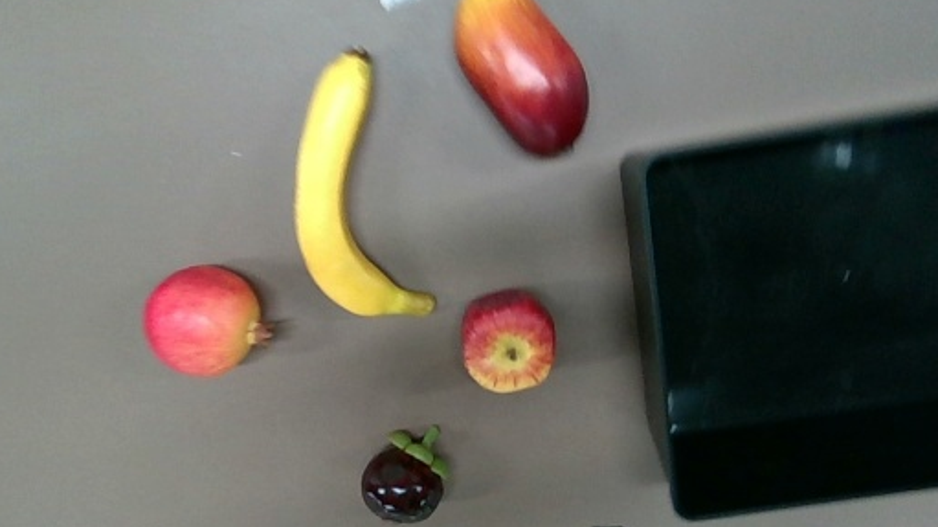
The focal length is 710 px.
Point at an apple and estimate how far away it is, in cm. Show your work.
Location: (507, 325)
Edges: (463, 340), (555, 340)
Apparent size = 555 - 463 = 92 px
Actual size: about 6.1 cm
Distance from the camera = focal length * actual size / apparent size = 710 * 6.1 / 92 = 47.1 cm
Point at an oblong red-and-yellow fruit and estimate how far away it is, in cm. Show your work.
Location: (516, 57)
Edges: (480, 93), (561, 33)
Apparent size = sqrt((561 - 480)^2 + (93 - 33)^2) = 101 px
Actual size: about 6.1 cm
Distance from the camera = focal length * actual size / apparent size = 710 * 6.1 / 101 = 42.9 cm
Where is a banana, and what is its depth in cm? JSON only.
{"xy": [347, 278], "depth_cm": 49.6}
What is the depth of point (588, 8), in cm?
47.2
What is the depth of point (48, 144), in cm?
51.0
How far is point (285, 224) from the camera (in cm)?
51.9
